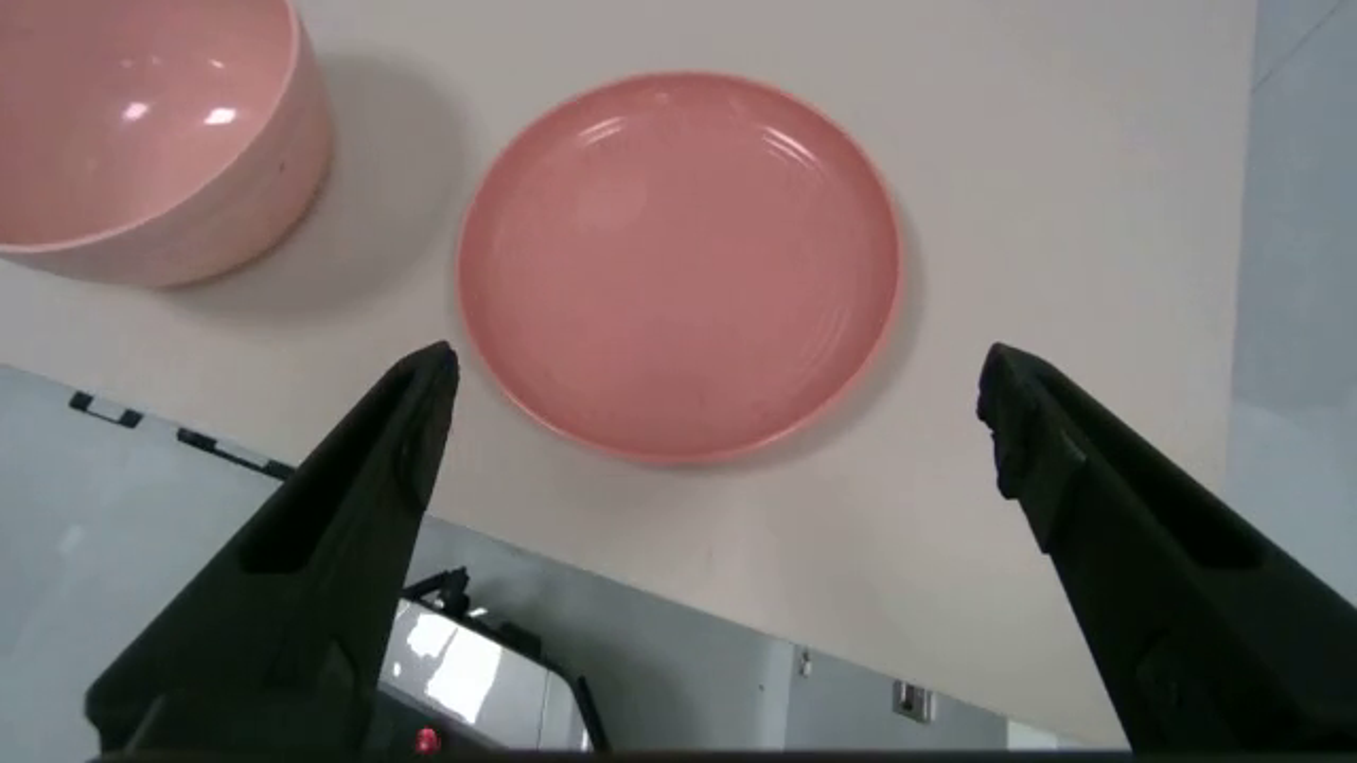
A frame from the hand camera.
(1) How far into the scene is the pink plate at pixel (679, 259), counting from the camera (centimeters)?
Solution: about 29.1 centimeters
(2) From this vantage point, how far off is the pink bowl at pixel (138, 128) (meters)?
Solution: about 0.313 meters
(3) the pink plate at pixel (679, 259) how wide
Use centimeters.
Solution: about 17.0 centimeters
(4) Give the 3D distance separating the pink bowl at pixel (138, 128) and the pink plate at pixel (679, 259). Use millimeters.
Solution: about 254 millimeters
